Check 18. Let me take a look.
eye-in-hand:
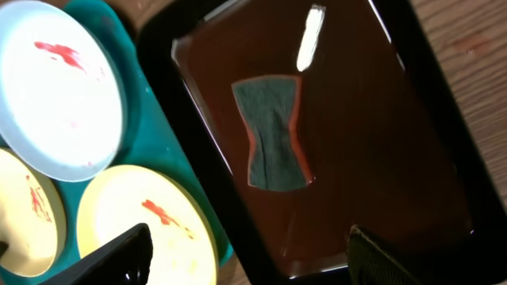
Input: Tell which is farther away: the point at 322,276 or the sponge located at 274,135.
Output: the point at 322,276
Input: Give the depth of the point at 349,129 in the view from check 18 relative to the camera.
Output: ~0.214 m
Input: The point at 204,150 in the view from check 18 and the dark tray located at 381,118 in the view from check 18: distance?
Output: ~0.151 m
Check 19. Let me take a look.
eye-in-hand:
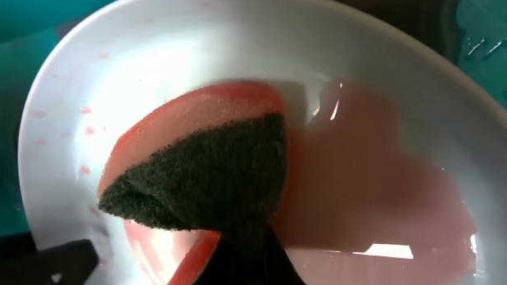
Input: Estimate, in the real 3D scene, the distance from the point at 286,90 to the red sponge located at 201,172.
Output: ~0.037 m
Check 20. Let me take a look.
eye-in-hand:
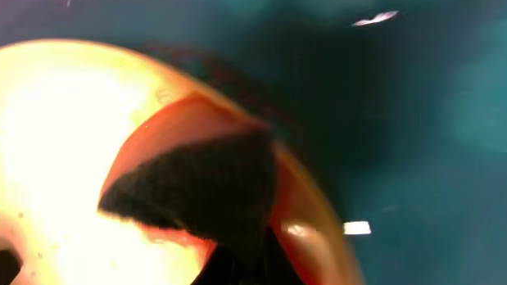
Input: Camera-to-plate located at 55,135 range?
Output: ~0.112 m
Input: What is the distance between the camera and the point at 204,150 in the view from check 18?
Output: ~0.243 m
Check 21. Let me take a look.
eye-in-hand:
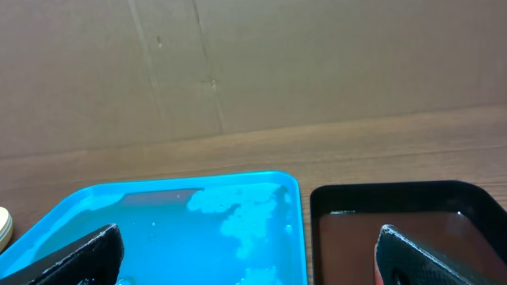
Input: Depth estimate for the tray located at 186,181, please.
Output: ~0.462 m
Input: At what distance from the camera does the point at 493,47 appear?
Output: ~0.515 m
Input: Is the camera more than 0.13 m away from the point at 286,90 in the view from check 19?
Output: no
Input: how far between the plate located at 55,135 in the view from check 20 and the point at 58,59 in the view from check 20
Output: ~0.032 m
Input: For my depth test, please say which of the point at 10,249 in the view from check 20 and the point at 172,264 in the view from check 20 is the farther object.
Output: the point at 10,249 in the view from check 20
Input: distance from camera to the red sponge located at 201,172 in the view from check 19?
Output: ~0.084 m
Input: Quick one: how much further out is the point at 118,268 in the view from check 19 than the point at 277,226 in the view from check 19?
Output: ~0.036 m
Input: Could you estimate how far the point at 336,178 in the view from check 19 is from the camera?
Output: ~0.087 m
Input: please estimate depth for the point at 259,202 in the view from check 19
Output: ~0.080 m
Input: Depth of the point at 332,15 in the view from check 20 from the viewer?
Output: ~0.079 m
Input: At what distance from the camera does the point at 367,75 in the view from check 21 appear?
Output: ~0.561 m
